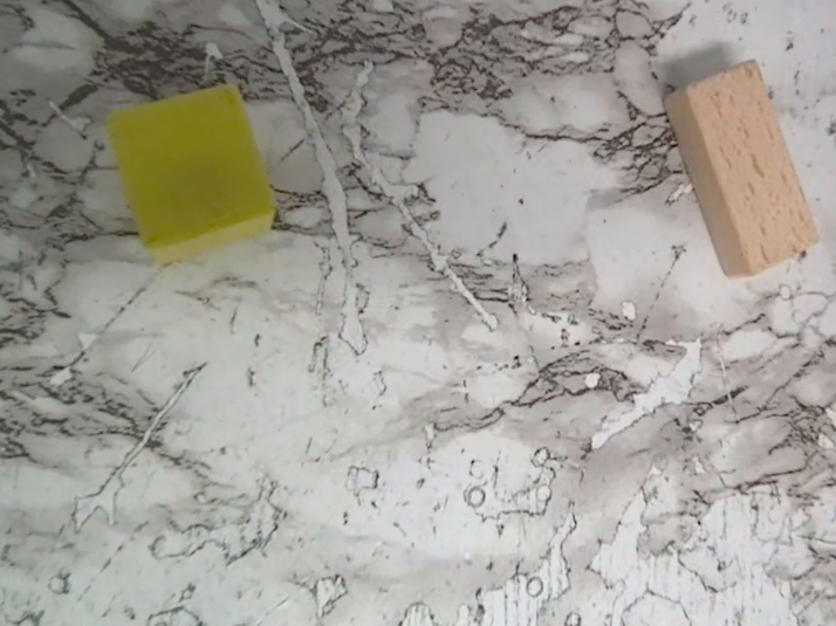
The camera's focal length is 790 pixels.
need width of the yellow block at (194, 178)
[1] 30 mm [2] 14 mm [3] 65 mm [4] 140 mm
1

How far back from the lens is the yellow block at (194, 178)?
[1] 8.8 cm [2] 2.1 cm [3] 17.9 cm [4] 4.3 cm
3

